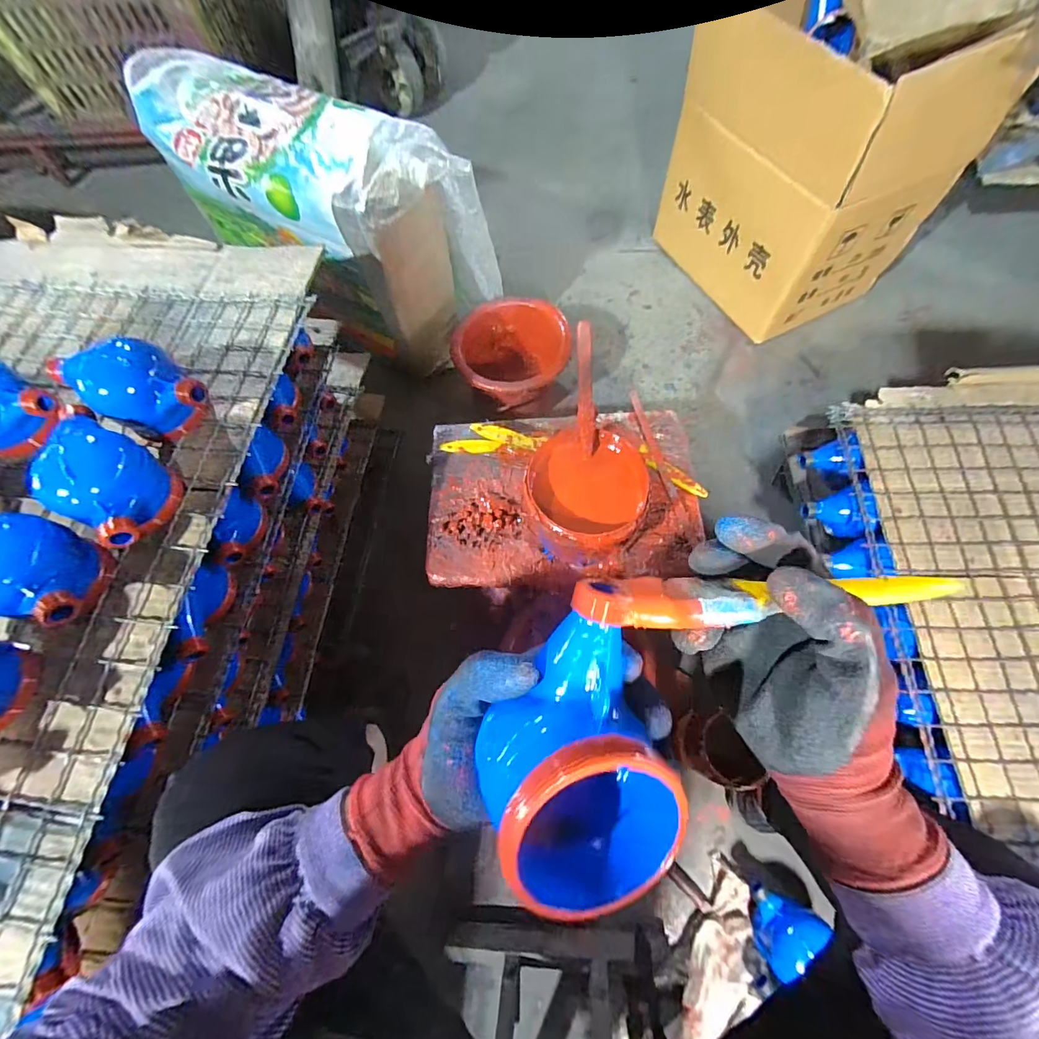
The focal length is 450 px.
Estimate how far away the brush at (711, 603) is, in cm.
21.8
